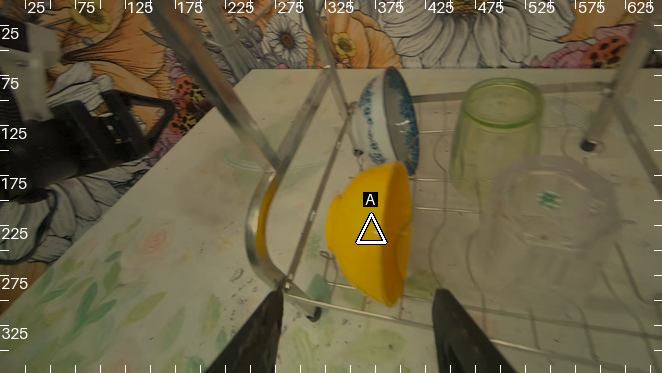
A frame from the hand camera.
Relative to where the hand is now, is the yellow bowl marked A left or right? right
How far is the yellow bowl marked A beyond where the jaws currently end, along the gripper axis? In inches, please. ~3.1 inches
